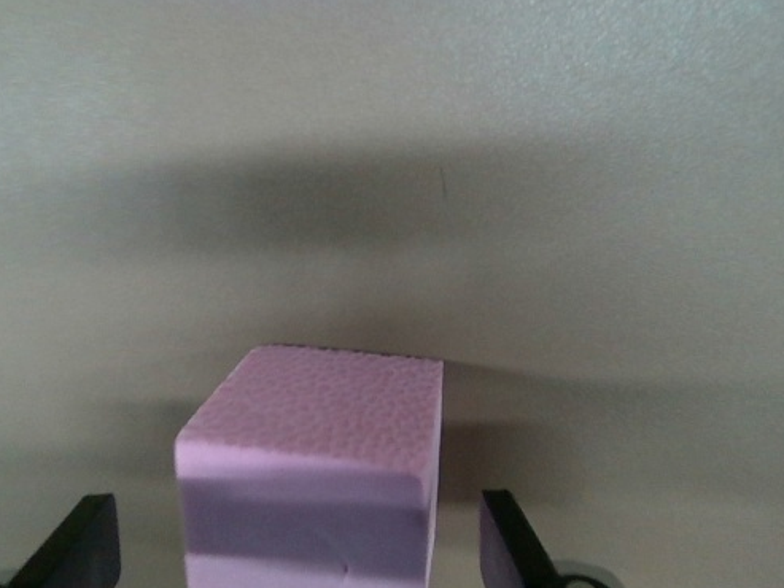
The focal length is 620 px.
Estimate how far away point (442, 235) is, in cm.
17.7
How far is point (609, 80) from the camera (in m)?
0.16
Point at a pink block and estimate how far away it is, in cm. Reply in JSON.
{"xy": [307, 463], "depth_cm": 13.1}
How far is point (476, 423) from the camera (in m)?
0.19
